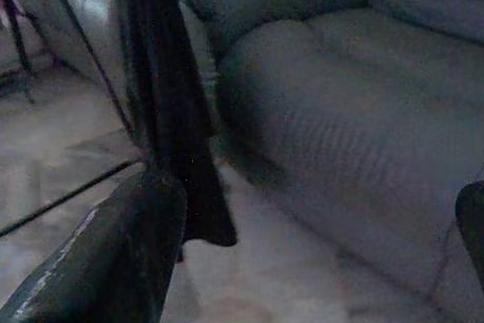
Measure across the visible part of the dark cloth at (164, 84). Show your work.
Physical span ≈ 10.3 cm
Opposite edges: (128, 92), (198, 77)
Span in the image = sqrt((198 - 128)^2 + (92 - 77)^2) = 72 px
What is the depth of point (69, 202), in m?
0.99
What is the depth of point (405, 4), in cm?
92.5
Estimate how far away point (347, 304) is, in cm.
83.9
